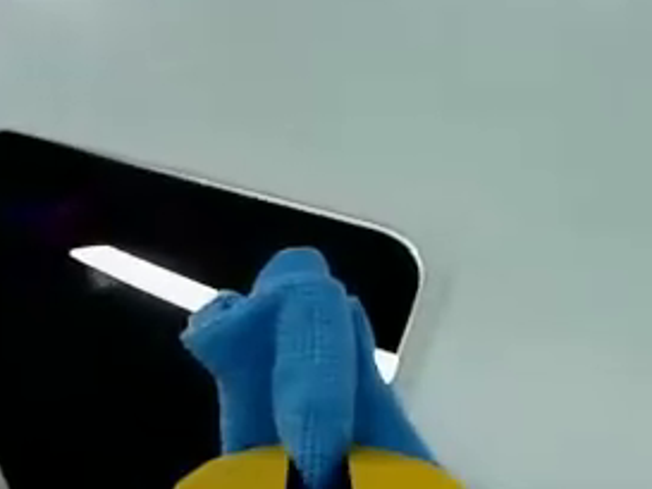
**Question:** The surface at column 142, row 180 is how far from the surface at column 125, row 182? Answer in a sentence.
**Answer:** The direct distance between the surface at column 125, row 182 and the surface at column 142, row 180 works out to 8 millimeters.

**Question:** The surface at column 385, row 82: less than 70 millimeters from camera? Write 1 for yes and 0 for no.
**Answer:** 0

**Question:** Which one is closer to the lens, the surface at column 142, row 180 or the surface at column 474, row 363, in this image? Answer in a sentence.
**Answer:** Of the surface at column 474, row 363 and the surface at column 142, row 180, the one nearer the lens is the surface at column 474, row 363.

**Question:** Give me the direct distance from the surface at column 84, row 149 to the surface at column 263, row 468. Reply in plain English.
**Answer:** Straight-line distance, the surface at column 84, row 149 to the surface at column 263, row 468: 163 millimeters.

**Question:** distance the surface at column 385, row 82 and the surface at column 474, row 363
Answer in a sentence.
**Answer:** The segment joining the surface at column 385, row 82 and the surface at column 474, row 363 has a length of 108 millimeters.

